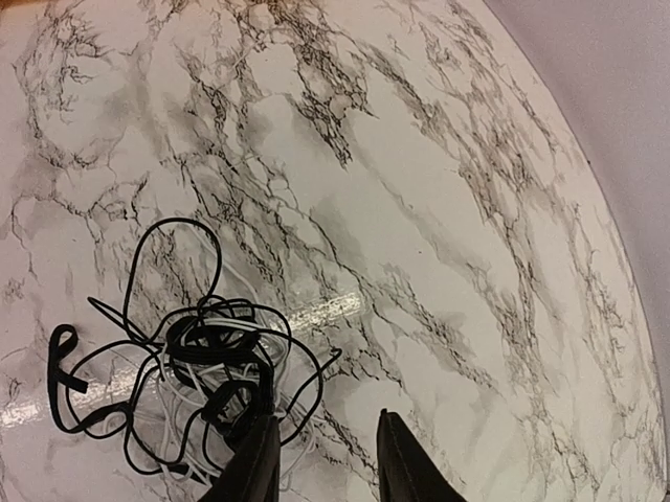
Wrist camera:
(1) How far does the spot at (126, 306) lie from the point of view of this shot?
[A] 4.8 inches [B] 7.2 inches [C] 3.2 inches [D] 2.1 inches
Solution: [B] 7.2 inches
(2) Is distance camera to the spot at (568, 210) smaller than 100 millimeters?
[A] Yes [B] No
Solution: [B] No
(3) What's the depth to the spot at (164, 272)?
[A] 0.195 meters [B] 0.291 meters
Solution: [A] 0.195 meters
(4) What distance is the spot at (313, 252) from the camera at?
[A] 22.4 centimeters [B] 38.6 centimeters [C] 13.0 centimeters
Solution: [A] 22.4 centimeters
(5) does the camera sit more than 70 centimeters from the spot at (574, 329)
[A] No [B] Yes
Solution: [A] No
